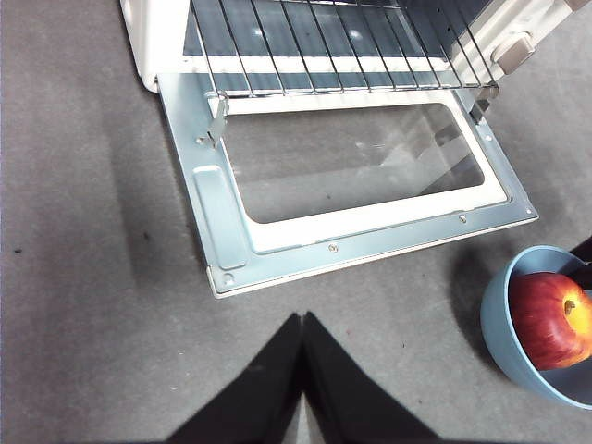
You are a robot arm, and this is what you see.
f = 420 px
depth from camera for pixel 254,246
26.8 cm from the camera.
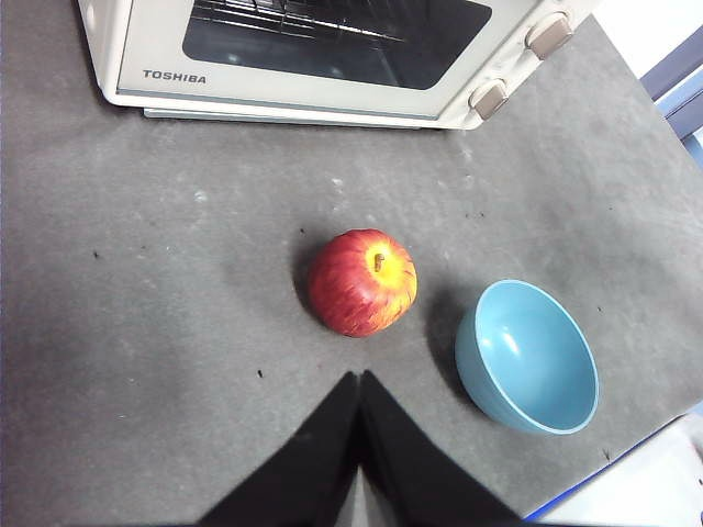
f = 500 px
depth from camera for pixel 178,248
33.8 cm from the camera.
